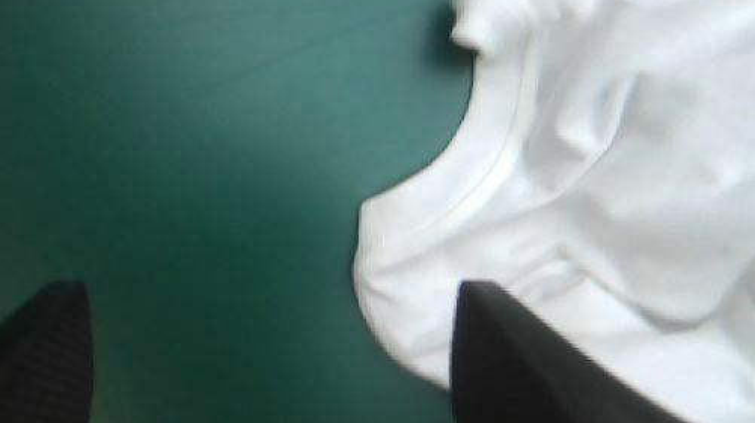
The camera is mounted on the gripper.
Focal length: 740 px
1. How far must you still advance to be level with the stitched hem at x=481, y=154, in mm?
182
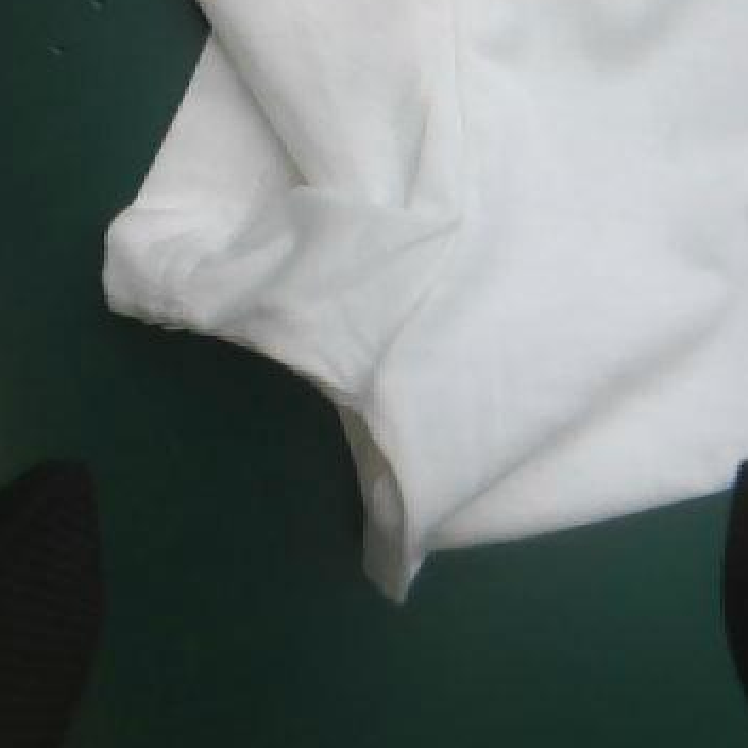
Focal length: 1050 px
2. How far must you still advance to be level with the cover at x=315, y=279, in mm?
88
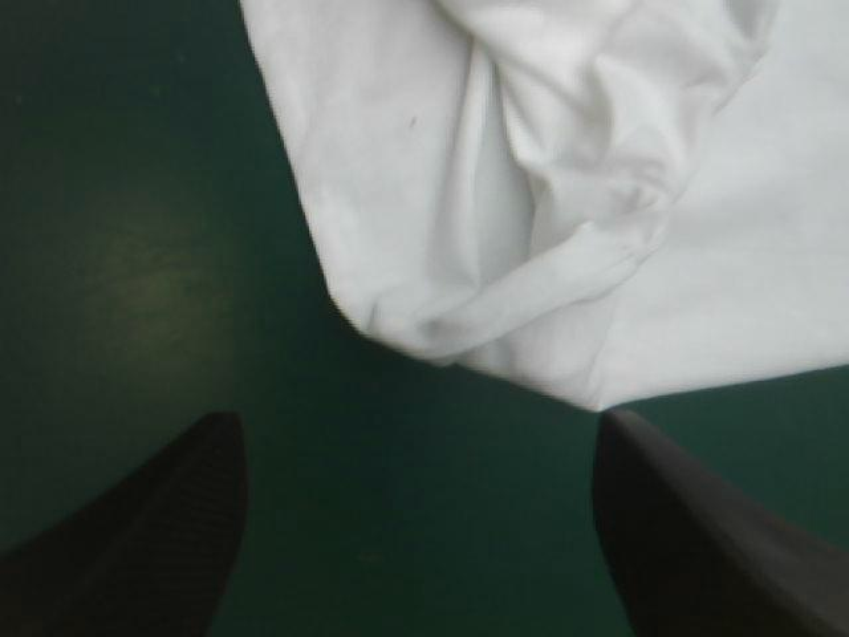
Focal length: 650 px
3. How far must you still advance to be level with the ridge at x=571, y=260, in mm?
99
